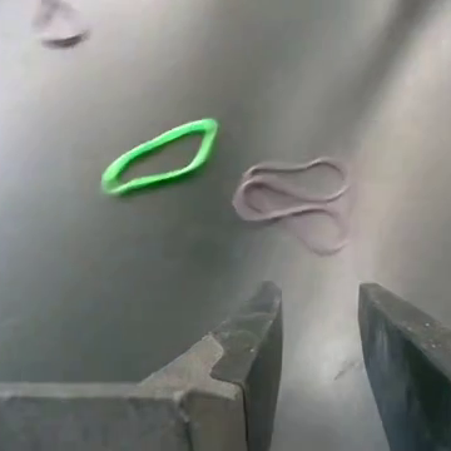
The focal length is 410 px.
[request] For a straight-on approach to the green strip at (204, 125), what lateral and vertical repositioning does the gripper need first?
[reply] left: 6.5 cm; up: 2.8 cm
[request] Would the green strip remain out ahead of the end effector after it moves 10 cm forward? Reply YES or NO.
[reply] YES
